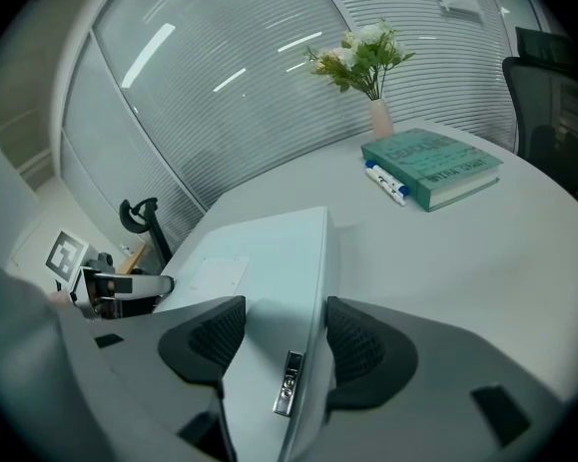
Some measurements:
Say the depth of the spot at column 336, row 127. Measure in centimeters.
56.3
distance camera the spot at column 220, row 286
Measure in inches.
5.7
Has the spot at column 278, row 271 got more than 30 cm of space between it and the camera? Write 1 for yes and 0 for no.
0
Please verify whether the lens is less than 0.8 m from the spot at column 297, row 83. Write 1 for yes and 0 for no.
1
